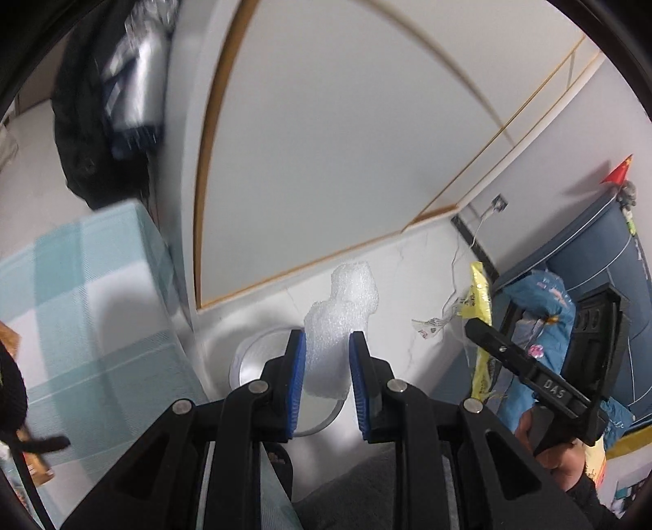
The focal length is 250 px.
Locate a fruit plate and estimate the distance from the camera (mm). I can't answer that: there isn't a fruit plate in the photo.
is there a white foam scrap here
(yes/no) yes
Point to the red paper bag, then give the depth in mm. This image doesn't seem to have a red paper bag in it.
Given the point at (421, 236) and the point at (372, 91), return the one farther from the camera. The farther one is the point at (421, 236).
